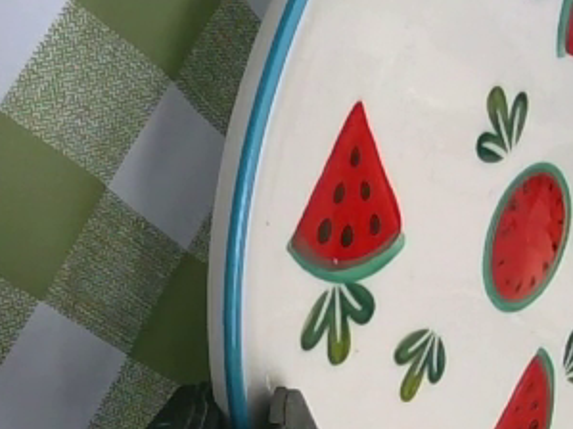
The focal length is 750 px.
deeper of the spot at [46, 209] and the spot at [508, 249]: spot at [508, 249]
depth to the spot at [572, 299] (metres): 0.222
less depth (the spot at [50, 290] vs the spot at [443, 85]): spot at [50, 290]
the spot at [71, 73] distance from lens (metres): 0.140
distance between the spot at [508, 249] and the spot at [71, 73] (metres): 0.117
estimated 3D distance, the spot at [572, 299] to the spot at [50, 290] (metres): 0.153
